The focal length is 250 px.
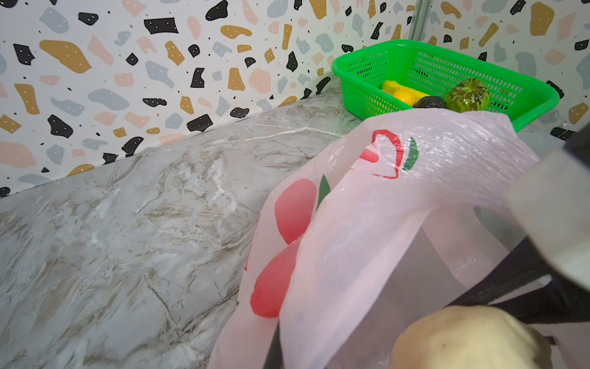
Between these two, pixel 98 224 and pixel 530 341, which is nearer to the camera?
pixel 530 341

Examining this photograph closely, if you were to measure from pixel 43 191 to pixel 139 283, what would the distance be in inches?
12.47

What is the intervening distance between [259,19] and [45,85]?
1.327ft

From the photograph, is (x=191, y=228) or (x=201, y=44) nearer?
(x=191, y=228)

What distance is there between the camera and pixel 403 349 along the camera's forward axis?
13.1 cm

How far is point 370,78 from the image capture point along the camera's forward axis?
64.0 cm

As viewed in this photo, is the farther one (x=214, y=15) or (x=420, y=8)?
(x=420, y=8)

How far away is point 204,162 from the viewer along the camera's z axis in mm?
504

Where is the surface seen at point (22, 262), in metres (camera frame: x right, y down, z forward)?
(-0.408, 0.108, 0.370)

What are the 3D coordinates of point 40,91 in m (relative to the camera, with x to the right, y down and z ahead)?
(-0.436, -0.149, 0.430)

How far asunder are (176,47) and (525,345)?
604mm

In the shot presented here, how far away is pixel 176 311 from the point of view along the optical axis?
1.016ft

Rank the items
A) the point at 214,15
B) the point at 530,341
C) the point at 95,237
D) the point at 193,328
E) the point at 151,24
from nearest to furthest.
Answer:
the point at 530,341, the point at 193,328, the point at 95,237, the point at 151,24, the point at 214,15

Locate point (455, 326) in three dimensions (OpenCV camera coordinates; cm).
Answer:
(7.9, 6.5, 11.9)

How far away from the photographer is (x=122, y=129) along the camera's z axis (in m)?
0.52

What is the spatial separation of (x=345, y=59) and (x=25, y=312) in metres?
0.68

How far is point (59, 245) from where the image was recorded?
38.7 cm

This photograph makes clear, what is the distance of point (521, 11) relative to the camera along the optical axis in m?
0.54

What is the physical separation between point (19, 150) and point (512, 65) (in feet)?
3.42

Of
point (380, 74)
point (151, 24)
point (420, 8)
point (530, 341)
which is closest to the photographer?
point (530, 341)

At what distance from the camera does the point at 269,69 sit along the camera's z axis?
0.61 meters

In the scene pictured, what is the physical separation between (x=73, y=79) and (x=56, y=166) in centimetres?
17.5

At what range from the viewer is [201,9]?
1.570ft
